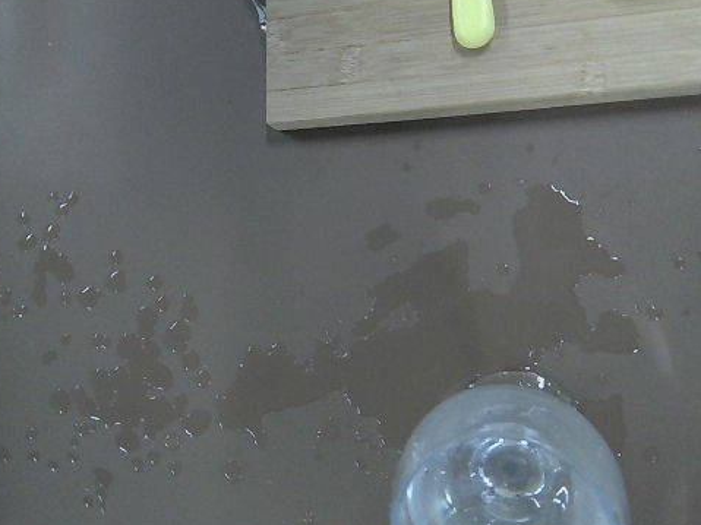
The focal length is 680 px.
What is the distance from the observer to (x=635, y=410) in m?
0.360

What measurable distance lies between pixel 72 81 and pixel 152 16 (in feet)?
0.240

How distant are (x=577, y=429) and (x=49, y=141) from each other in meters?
0.395

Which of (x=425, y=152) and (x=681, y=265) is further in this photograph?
(x=425, y=152)

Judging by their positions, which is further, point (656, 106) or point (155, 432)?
point (155, 432)

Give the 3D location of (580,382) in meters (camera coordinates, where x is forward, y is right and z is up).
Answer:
(0.367, 0.123, -0.064)

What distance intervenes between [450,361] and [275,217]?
137 millimetres

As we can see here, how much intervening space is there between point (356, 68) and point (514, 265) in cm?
14.6

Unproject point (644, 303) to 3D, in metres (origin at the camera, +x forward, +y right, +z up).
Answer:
(0.363, 0.155, -0.022)

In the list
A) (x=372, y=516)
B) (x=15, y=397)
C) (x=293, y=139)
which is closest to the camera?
(x=372, y=516)

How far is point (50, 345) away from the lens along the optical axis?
1.486 feet

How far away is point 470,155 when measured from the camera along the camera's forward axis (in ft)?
1.283

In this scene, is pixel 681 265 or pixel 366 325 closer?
pixel 681 265

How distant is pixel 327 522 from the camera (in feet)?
1.301

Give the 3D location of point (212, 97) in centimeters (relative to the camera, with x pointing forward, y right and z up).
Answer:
(43.6, -8.9, 10.7)

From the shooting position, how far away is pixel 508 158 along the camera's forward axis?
38.6 centimetres

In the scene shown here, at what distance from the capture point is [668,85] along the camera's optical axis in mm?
353

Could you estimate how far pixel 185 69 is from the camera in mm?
442

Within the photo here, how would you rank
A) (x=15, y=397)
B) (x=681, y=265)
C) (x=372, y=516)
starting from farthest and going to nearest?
(x=15, y=397)
(x=372, y=516)
(x=681, y=265)

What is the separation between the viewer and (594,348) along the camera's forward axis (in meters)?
0.367

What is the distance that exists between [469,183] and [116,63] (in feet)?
0.831

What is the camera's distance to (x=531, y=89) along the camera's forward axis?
369 millimetres

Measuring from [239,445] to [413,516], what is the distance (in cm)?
20.5
